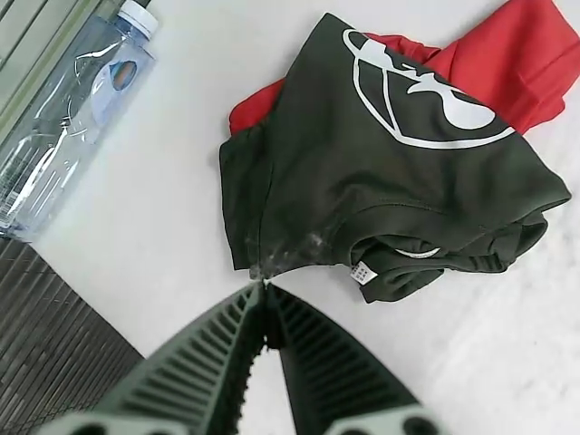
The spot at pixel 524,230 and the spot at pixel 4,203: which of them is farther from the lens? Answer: The spot at pixel 4,203
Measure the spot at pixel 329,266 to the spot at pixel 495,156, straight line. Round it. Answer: Approx. 14 centimetres
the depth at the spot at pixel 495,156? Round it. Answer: Approx. 25 centimetres
